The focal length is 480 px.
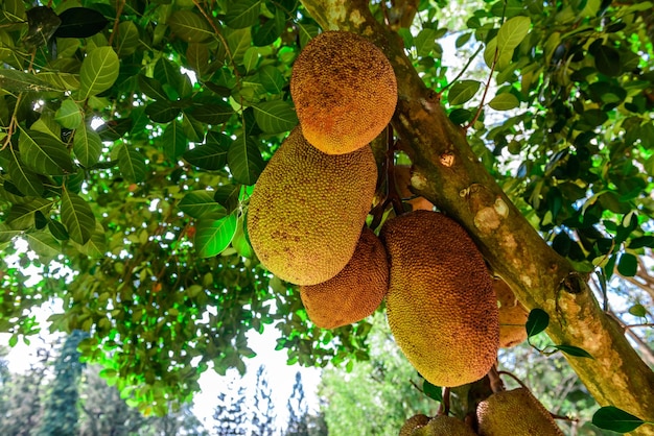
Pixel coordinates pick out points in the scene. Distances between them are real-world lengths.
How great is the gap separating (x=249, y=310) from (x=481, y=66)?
16.6 ft

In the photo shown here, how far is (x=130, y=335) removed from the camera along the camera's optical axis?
212 cm

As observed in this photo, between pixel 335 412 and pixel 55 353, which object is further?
pixel 335 412

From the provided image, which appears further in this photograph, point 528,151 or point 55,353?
point 55,353

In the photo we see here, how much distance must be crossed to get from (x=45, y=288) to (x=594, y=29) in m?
2.55

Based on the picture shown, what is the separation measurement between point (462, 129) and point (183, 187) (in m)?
1.54

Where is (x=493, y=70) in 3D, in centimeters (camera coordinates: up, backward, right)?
(28, -93, 32)

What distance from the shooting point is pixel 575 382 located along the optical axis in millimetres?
6684

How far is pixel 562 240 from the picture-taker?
1.18 m

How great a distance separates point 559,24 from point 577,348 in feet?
3.55

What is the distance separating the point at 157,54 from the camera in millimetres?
1267

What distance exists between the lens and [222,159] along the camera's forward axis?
0.90 meters

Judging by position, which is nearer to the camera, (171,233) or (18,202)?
(18,202)

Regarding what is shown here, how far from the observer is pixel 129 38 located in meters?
0.88

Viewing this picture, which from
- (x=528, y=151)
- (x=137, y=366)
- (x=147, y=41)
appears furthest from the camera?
(x=137, y=366)

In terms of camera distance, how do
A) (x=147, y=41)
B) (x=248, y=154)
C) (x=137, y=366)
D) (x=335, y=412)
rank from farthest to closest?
(x=335, y=412) > (x=137, y=366) > (x=147, y=41) > (x=248, y=154)

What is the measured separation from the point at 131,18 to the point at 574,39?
4.14 ft

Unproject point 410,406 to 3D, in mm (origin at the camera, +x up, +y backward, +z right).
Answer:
(-2589, -6609, 1140)

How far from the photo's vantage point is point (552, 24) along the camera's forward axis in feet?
4.92

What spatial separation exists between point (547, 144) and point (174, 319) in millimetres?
1622

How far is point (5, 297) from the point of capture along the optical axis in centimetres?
210

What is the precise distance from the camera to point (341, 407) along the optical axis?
6.95 m

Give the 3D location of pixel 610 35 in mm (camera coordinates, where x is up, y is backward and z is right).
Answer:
(607, -1604, 945)
